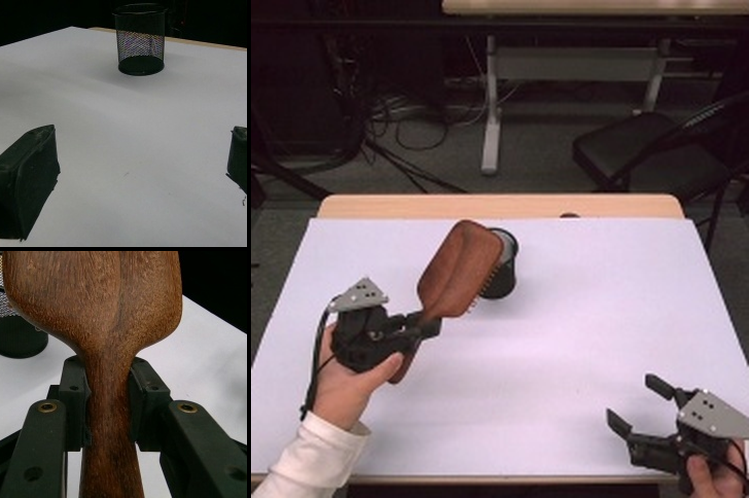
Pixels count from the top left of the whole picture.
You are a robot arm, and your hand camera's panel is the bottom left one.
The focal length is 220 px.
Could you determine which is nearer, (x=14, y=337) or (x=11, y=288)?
(x=11, y=288)

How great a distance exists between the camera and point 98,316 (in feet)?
0.300

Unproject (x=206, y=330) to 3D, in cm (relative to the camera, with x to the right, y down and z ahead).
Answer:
(16.6, -8.9, 48.5)

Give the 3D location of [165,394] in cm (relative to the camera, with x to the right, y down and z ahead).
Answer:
(1.4, 0.7, 8.1)

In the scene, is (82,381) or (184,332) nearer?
(82,381)

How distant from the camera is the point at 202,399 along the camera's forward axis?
0.346m

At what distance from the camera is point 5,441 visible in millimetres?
65

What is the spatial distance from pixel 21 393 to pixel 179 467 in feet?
0.717

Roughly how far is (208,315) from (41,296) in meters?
0.511

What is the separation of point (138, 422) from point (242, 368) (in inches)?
16.16

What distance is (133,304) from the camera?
3.74 inches

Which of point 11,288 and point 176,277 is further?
point 176,277

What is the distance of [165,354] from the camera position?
1.262 ft

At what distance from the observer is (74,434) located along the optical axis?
7.8 cm

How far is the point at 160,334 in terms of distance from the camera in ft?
0.346

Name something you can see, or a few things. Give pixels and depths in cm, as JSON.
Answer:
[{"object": "cup", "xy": [7, 317], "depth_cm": 22.5}]

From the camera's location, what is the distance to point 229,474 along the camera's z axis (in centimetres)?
5.3
